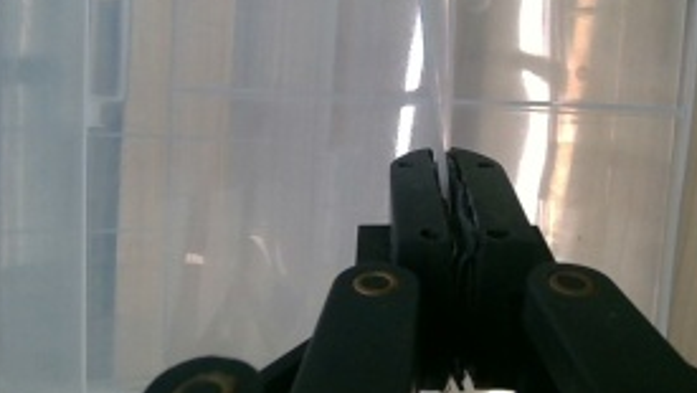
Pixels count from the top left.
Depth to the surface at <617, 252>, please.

Approx. 26.6 centimeters

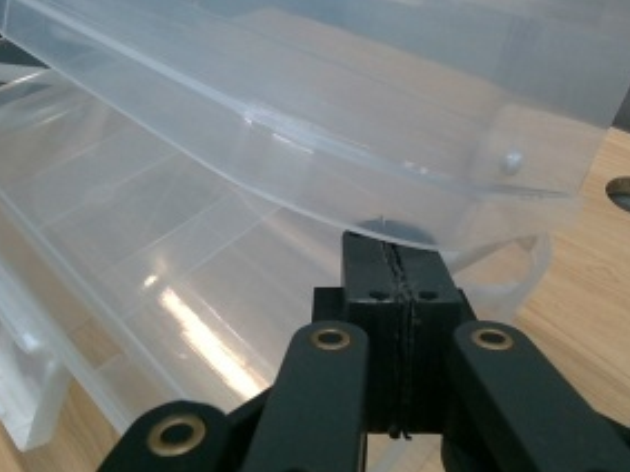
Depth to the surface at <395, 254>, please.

Approx. 10.8 centimeters

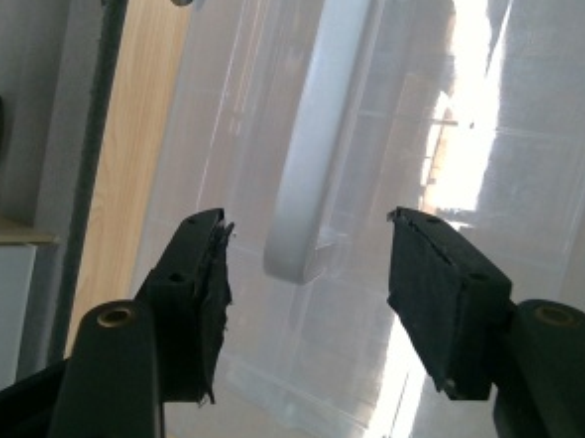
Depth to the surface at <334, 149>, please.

Approx. 11.8 centimeters

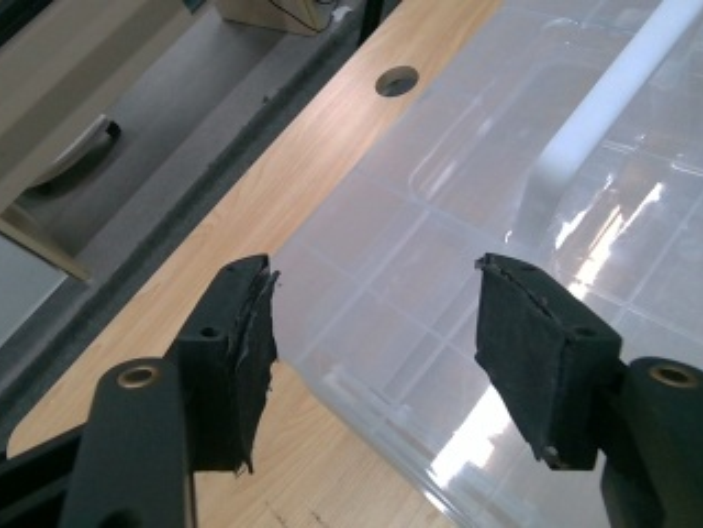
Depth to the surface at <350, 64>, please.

Approx. 57.7 centimeters

